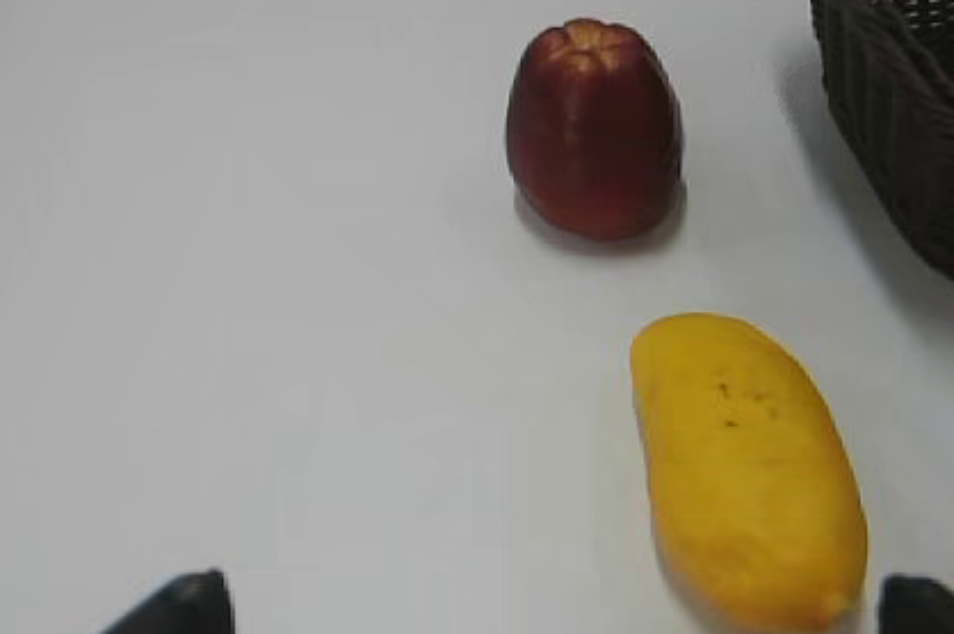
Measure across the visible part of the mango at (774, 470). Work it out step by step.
Actual span ≈ 6.3 cm
Edges: (649, 489), (850, 459)
Span in pixels = √((850 − 649)² + (489 − 459)²) = 203 px
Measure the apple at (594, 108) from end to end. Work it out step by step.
Actual span ≈ 9.0 cm
Edges: (594, 19), (594, 240)
Span in pixels = 240 − 19 = 221 px
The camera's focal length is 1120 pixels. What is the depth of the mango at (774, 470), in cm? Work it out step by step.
Distance from the camera = focal length × actual span ÷ span in pixels = 1120 × 6.3 ÷ 203 = 34.8 cm
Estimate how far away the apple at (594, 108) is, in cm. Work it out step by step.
Distance from the camera = focal length × actual span ÷ span in pixels = 1120 × 9.0 ÷ 221 = 45.6 cm
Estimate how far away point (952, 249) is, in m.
0.449
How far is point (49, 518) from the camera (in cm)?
39.5
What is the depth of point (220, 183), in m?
0.508
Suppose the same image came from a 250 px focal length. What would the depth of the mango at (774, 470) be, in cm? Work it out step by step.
Distance from the camera = focal length × actual span ÷ span in pixels = 250 × 6.3 ÷ 203 = 7.8 cm
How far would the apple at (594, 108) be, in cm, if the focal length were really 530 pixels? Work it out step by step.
Distance from the camera = focal length × actual span ÷ span in pixels = 530 × 9.0 ÷ 221 = 21.6 cm
